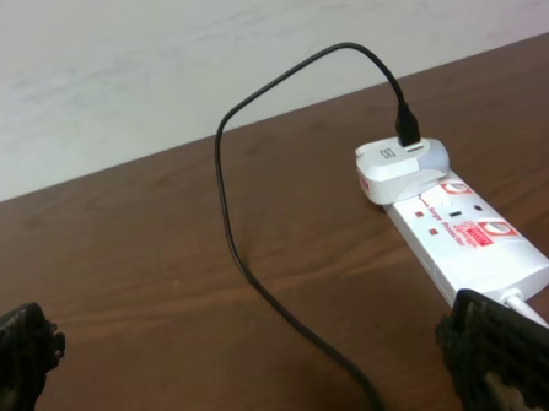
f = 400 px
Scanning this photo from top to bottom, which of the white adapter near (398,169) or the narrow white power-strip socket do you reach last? the narrow white power-strip socket
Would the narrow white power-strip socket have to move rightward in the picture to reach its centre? no
